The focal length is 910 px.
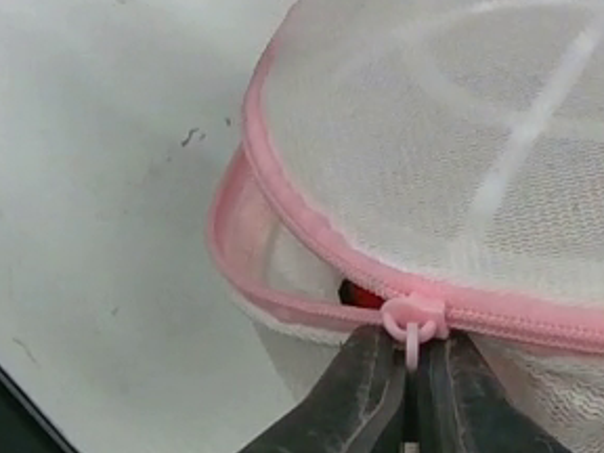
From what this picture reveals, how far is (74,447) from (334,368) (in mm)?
227

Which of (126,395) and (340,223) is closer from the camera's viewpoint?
(340,223)

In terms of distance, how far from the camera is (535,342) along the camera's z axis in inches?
5.41

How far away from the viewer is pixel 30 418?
0.334m

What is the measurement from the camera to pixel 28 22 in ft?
1.370

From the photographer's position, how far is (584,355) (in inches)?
5.40

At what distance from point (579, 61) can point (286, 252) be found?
0.216 feet

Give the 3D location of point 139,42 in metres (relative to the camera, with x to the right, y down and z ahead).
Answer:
(-0.066, -0.076, 0.392)

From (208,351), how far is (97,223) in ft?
0.244

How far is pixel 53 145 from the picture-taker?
1.258ft

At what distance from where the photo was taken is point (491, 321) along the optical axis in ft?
0.451

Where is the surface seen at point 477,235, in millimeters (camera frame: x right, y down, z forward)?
(29, 2, 146)

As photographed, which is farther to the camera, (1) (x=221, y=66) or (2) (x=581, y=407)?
(1) (x=221, y=66)

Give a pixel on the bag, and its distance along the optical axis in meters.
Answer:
(594,156), 0.152 meters

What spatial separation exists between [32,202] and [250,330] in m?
0.113

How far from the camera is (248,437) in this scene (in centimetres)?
30.3

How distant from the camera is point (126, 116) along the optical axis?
0.377m
